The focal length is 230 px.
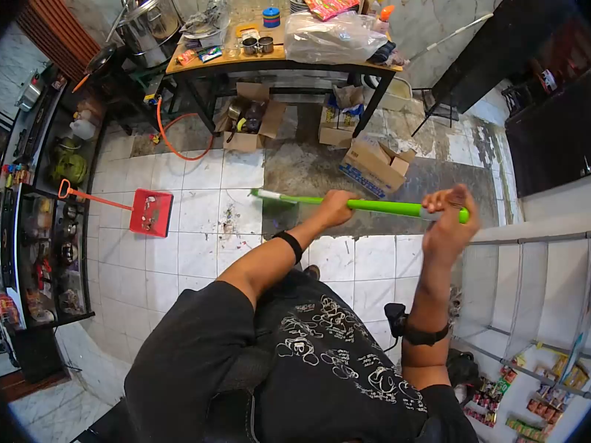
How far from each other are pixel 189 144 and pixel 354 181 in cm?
121.8

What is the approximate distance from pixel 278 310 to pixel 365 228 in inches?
45.99

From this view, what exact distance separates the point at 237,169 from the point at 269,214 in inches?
14.82

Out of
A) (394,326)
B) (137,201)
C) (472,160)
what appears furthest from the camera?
(472,160)

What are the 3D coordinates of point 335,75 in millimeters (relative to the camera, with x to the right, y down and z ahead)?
(357, -1306, 1703)

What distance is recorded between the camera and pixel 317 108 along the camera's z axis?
1.57m

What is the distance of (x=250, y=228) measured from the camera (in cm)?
143.0

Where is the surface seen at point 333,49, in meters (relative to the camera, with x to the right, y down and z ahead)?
(0.136, -0.631, 0.649)

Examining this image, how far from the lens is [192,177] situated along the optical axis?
1.46 metres

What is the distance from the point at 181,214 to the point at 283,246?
1.24m

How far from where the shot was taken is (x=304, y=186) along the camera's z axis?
4.770ft

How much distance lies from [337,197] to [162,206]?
1.38 m

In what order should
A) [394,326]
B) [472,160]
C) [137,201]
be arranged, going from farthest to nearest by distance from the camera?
[472,160], [137,201], [394,326]

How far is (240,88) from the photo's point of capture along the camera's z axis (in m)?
1.23

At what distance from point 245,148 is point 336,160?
24.65 inches

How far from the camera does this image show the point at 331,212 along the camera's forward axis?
51.9 cm

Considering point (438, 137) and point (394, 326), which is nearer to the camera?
point (394, 326)

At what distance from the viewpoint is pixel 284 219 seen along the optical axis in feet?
4.72

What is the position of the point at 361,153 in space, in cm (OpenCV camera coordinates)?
(36.9, -37.8, 119.3)

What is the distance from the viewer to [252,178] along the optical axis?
1.47 m

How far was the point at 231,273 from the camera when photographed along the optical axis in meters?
0.36

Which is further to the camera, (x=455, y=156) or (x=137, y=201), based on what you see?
(x=455, y=156)
